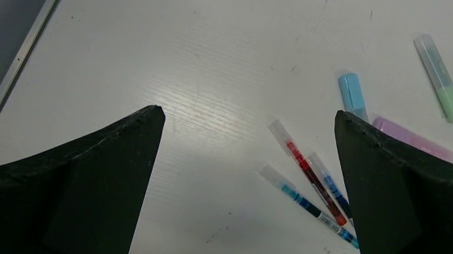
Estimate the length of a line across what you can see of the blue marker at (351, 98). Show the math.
Real size ≈ 2.4 cm
Edges: (343, 100), (362, 96)
Apparent size = sqrt((362 - 343)^2 + (100 - 96)^2) = 19 px
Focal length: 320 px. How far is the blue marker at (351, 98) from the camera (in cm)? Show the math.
Distance from the camera = focal length * real size / apparent size = 320 * 2.4 / 19 = 40.4 cm
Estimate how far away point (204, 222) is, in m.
0.343
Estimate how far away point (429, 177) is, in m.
0.071
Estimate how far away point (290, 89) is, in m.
0.386
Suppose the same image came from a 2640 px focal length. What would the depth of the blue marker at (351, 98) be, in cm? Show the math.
Distance from the camera = focal length * real size / apparent size = 2640 * 2.4 / 19 = 333.5 cm
